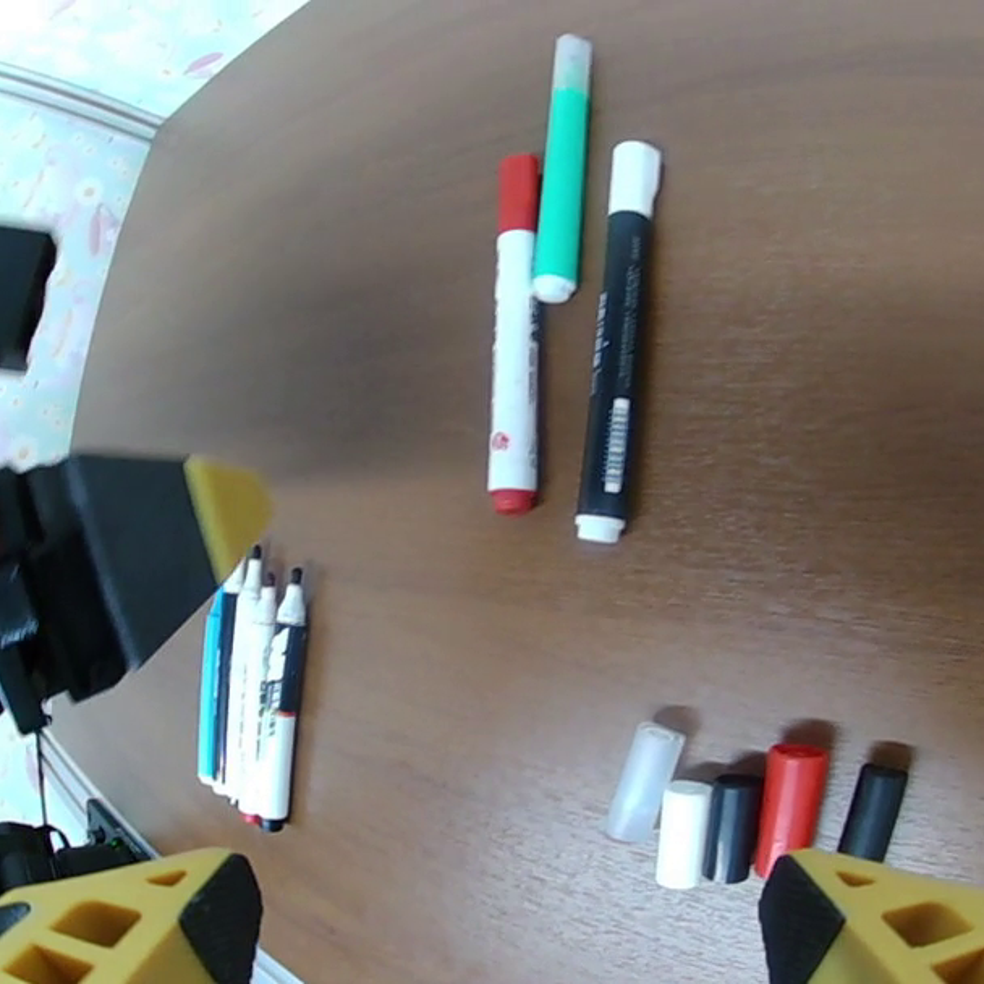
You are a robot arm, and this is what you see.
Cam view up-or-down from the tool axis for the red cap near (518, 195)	up
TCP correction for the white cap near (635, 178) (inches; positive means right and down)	[1, -4]
